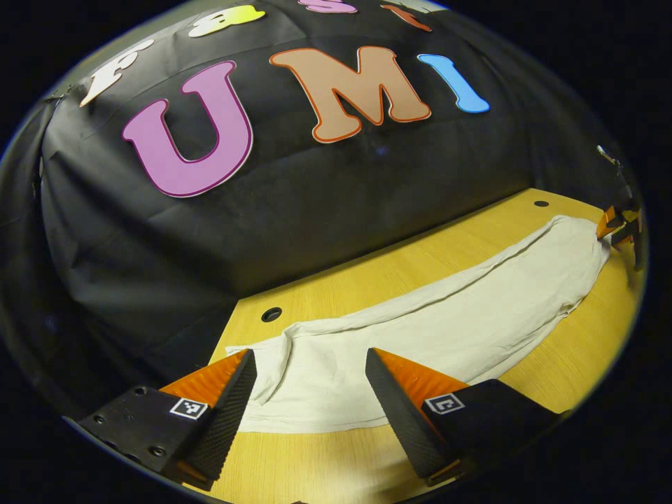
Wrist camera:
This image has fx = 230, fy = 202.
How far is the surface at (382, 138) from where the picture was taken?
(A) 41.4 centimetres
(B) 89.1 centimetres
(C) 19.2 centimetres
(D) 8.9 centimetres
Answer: (A)
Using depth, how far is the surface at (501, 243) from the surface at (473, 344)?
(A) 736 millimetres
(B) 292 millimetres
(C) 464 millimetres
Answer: (B)
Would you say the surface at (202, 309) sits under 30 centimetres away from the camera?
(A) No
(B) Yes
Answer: (A)
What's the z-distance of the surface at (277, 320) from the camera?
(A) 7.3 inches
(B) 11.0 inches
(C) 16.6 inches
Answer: (C)
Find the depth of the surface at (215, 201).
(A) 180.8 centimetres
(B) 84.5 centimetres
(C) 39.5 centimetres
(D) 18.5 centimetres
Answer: (C)
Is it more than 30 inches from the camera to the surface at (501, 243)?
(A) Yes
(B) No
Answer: (B)
